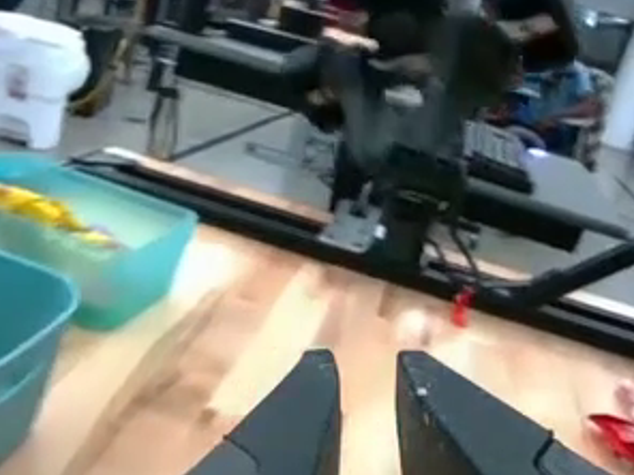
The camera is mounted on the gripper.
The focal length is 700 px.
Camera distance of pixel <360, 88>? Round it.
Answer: 0.44 metres
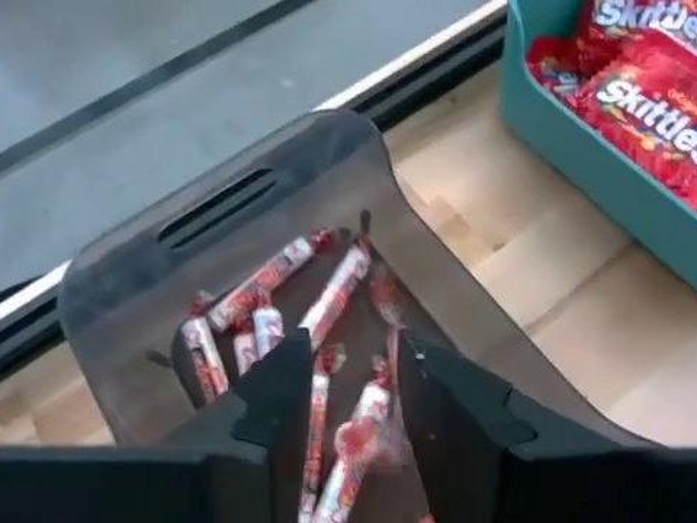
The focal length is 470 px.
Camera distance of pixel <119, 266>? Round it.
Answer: 0.18 metres
